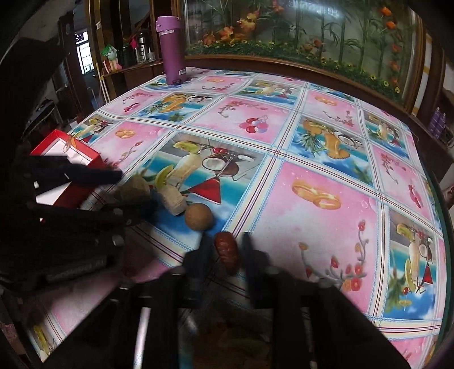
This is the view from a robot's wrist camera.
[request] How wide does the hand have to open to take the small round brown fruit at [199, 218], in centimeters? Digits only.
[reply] 2.1
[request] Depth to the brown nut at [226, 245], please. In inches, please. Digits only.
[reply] 4.4
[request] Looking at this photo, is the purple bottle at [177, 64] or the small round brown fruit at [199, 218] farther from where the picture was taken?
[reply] purple bottle
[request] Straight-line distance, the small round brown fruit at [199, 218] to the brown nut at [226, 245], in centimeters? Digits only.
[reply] 2.7
